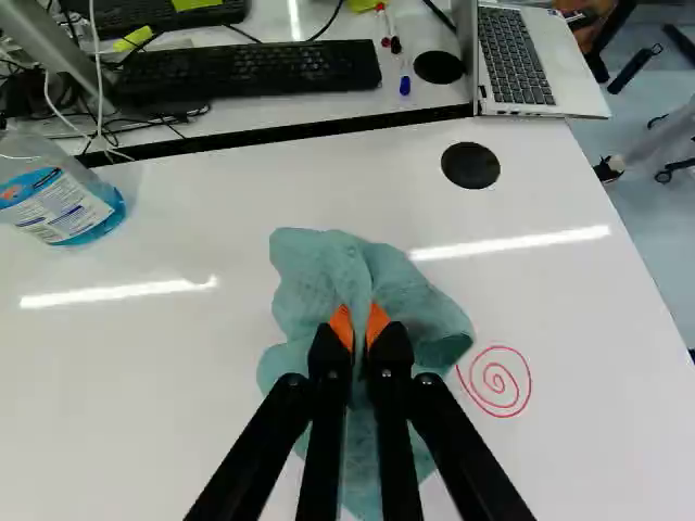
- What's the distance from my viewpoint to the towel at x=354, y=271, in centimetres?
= 16.8
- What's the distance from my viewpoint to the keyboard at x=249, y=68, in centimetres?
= 42.5
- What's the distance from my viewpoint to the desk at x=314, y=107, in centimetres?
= 43.3
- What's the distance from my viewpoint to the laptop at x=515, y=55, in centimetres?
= 45.4
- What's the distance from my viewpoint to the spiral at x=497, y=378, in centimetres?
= 29.2
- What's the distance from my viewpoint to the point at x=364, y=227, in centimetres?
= 36.1
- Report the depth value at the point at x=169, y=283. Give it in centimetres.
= 33.2
